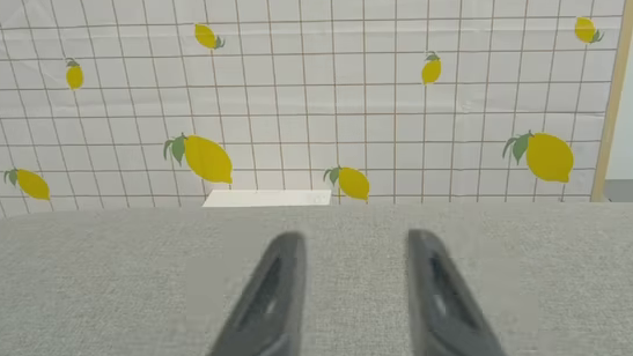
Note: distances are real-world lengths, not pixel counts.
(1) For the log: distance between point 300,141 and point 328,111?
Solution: About 7.3 centimeters.
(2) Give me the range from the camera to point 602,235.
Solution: Its depth is about 41.0 centimeters.
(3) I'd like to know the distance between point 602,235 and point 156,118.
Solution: Just about 78.3 centimeters.
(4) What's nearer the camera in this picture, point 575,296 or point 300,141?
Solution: It's point 575,296.
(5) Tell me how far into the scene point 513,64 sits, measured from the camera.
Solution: Roughly 91.2 centimeters.
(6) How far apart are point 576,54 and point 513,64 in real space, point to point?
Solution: My estimate is 9.9 centimeters.
